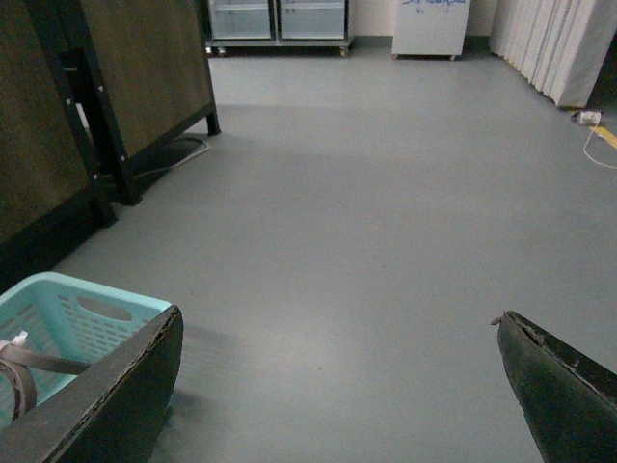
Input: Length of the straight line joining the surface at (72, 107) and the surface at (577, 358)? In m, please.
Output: 1.127 m
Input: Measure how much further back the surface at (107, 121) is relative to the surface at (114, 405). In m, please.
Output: 0.966 m
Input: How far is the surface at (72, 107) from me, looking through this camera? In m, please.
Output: 0.940 m
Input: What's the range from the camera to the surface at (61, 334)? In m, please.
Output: 0.625 m
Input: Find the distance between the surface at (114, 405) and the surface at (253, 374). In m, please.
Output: 0.660 m
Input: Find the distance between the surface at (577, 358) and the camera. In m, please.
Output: 0.078 m
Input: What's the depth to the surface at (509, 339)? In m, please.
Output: 0.094 m
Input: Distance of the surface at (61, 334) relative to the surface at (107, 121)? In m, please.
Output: 0.643 m
